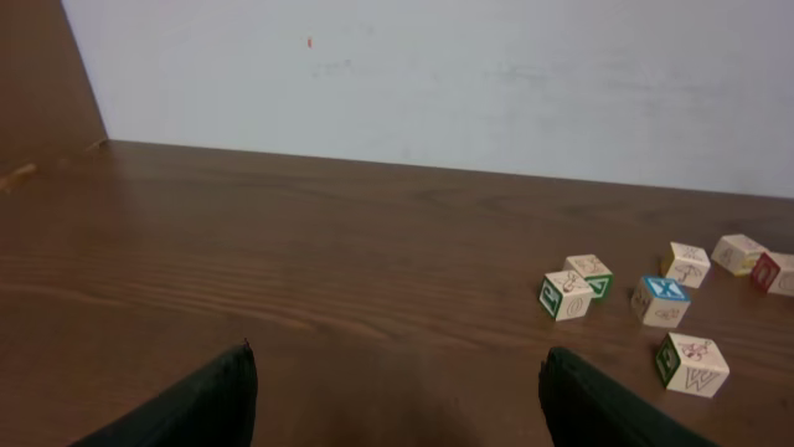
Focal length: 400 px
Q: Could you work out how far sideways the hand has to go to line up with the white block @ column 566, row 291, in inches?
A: Something like 5.4 in right.
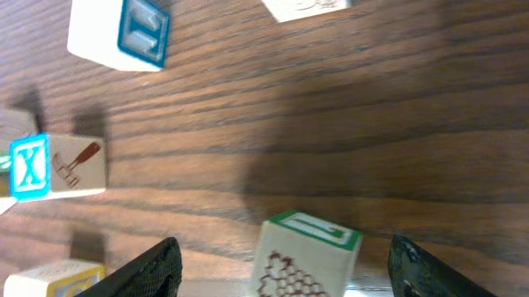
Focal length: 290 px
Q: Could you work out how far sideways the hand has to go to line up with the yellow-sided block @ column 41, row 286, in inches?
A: Something like 4.4 in left.
